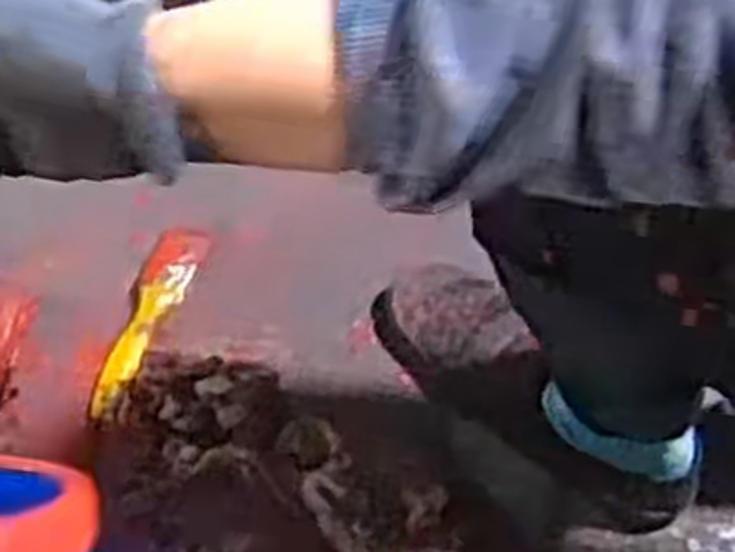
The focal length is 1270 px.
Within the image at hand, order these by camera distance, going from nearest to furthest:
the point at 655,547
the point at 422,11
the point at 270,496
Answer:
the point at 422,11 → the point at 270,496 → the point at 655,547

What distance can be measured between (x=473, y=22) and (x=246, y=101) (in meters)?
0.08

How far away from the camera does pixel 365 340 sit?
3.230 feet

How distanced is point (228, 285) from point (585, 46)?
2.004 feet

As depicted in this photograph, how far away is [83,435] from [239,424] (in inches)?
5.67

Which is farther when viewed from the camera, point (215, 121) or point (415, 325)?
point (415, 325)

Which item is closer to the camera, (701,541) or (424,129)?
(424,129)

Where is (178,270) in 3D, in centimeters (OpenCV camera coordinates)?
(-14.8, -0.5, 99.3)

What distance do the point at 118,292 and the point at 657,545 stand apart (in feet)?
1.43

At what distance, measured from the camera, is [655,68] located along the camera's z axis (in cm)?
42.3

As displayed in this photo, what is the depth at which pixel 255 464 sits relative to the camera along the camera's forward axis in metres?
0.82

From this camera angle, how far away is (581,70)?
1.394 feet

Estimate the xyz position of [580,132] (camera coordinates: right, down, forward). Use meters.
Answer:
(0.068, -0.047, 0.438)

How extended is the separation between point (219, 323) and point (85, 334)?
0.10 m

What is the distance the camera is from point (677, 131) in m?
0.44

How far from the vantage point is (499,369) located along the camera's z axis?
37.41 inches

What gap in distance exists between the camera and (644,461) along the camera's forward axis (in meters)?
0.85

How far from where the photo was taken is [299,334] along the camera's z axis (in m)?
1.00

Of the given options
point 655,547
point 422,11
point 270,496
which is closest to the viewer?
point 422,11

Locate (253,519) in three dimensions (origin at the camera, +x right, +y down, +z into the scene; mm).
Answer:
(-72, 155, 806)

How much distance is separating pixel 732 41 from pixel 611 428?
445 millimetres

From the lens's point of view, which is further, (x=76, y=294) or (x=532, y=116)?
(x=76, y=294)

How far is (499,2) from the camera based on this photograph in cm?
42.3
